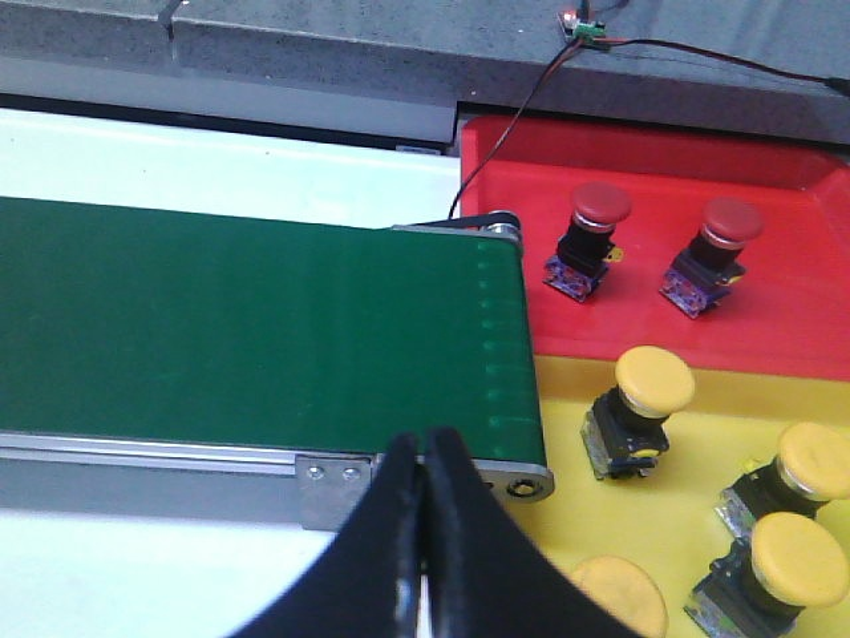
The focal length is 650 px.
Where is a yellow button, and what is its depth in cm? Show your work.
Location: (801, 565)
Opposite edges: (800, 515), (800, 605)
Size in the image = 605 − 515 = 90 px
Actual size ≈ 3.6 cm
Distance from the camera = focal length × actual size ÷ size in the image = 650 × 3.6 ÷ 90 = 26.0 cm
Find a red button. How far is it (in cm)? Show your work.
Location: (600, 202)
Opposite edges: (573, 203), (630, 203)
Size in the image = 630 − 573 = 57 px
Actual size ≈ 3.5 cm
Distance from the camera = focal length × actual size ÷ size in the image = 650 × 3.5 ÷ 57 = 39.9 cm
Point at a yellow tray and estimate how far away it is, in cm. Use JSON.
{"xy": [656, 521], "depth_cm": 34.7}
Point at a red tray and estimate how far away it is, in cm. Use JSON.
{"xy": [784, 319], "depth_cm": 45.5}
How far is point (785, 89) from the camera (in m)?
0.494
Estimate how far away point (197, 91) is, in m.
0.535
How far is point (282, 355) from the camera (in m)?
0.315
